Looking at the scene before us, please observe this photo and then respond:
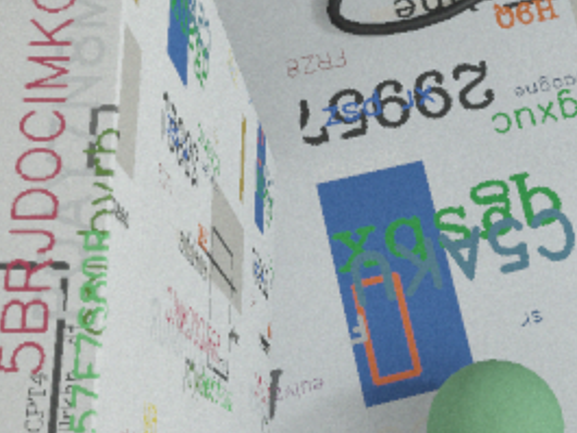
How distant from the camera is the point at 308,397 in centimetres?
53.0

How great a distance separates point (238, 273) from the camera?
43.9 cm

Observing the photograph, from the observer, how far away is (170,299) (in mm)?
320

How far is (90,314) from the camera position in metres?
0.252
